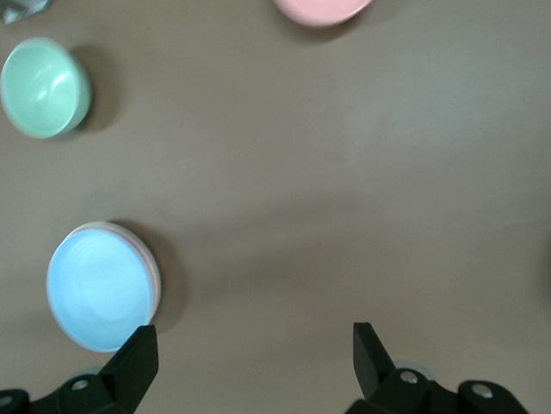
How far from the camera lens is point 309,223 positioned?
1.587 feet

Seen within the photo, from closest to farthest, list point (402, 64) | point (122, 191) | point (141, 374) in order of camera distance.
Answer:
1. point (141, 374)
2. point (402, 64)
3. point (122, 191)

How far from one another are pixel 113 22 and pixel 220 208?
32.3 cm

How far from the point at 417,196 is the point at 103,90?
0.492 m

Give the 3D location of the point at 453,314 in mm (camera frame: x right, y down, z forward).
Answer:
(243, 147, 458)

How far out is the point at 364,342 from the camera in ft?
0.422

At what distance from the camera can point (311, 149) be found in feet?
1.538

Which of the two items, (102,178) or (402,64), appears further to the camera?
(102,178)

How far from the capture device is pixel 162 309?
0.546 meters

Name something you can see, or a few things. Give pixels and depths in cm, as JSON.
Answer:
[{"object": "blue plate", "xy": [102, 287], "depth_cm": 52.8}]

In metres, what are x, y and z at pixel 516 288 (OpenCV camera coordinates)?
(0.322, 0.108, 0.445)

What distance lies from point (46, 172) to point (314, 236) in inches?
17.96

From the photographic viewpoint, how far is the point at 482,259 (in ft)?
1.444

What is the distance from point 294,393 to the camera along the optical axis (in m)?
0.516

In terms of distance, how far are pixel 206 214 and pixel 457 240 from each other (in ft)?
1.176

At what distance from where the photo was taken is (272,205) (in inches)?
19.29

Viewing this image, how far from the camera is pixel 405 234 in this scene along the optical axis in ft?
1.495
